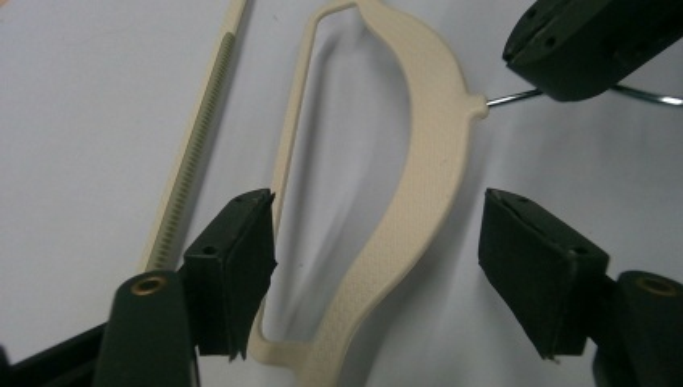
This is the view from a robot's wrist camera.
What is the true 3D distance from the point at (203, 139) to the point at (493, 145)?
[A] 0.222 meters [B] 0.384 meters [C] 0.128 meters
[C] 0.128 meters
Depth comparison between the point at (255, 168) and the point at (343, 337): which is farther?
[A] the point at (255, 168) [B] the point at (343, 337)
[A] the point at (255, 168)
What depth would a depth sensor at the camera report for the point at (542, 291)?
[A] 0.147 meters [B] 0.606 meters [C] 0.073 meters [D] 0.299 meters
[C] 0.073 meters
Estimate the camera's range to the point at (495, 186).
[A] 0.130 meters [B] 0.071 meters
[A] 0.130 meters
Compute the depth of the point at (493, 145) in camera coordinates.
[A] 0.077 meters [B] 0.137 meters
[B] 0.137 meters
